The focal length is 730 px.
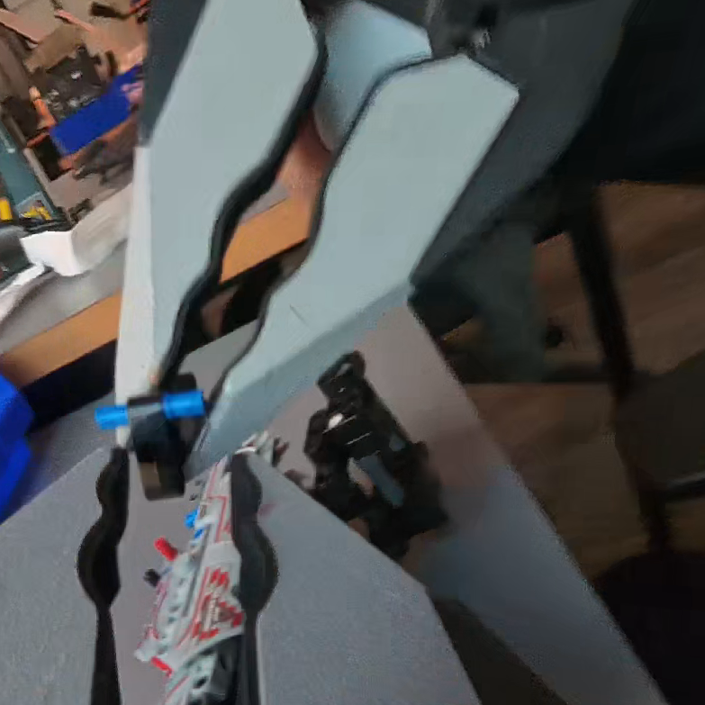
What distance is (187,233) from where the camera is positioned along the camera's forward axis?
15.8cm

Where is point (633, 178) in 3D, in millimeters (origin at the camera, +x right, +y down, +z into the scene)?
(93, -55, 308)

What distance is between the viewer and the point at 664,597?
0.82 metres

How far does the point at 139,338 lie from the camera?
158 millimetres

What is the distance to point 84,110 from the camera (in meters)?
2.65

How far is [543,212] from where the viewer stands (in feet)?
3.69

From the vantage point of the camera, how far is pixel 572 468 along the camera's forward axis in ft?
4.37

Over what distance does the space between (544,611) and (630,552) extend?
0.98m

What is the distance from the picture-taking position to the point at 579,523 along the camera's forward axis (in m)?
1.21

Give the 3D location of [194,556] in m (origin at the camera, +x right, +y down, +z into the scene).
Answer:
(-0.050, 0.064, 0.219)

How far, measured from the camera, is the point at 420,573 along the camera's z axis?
0.893 ft

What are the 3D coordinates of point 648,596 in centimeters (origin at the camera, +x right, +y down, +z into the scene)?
(30.2, 26.4, 81.3)

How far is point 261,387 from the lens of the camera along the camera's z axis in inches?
6.17
